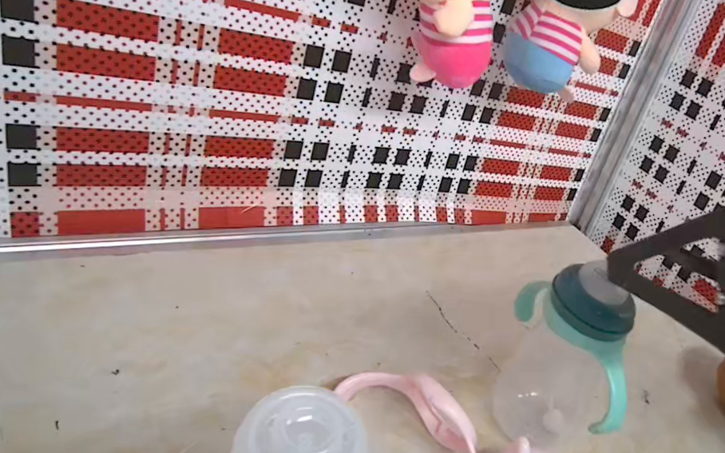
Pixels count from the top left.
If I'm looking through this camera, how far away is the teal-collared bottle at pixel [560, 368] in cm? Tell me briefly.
39cm from the camera.
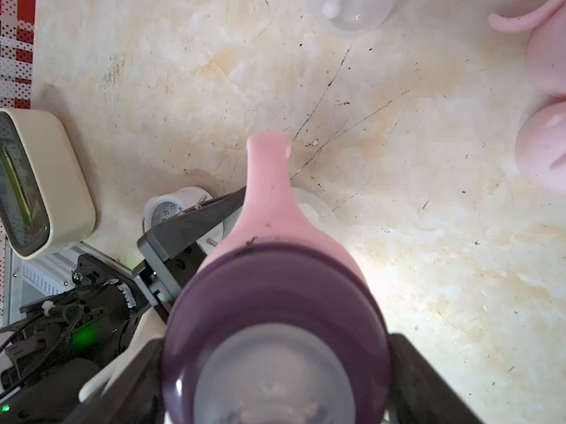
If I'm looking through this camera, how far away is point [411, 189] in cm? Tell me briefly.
29cm from the camera.
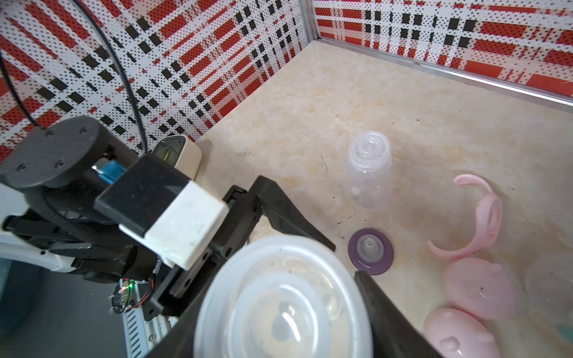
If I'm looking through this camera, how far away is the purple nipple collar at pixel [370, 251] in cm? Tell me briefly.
31cm from the camera.
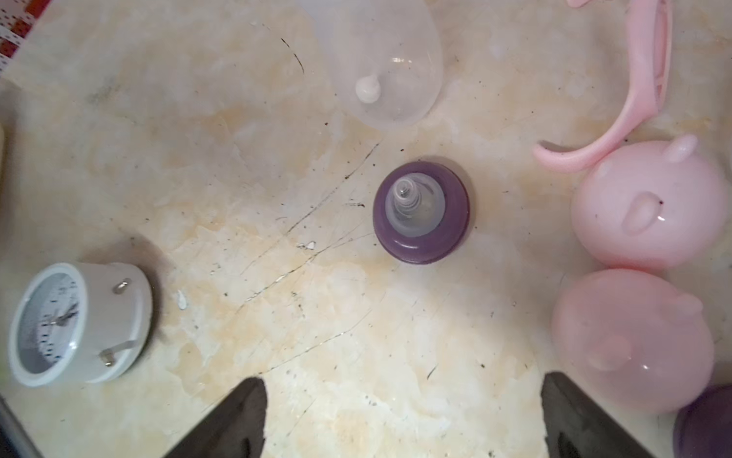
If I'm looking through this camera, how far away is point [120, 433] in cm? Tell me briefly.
28cm from the camera.
